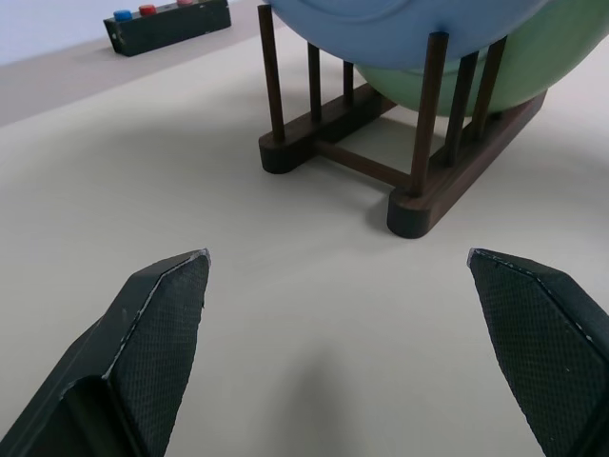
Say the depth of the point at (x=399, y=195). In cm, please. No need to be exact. Roughly 19 centimeters.
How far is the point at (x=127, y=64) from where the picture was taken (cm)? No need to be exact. 45 centimeters.
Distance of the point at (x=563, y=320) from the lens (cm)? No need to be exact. 6 centimeters from the camera.
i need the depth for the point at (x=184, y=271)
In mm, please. 85 millimeters from the camera.
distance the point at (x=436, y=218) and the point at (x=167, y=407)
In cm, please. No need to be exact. About 16 centimeters, straight-line.
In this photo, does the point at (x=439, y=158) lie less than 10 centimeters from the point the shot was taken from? No.
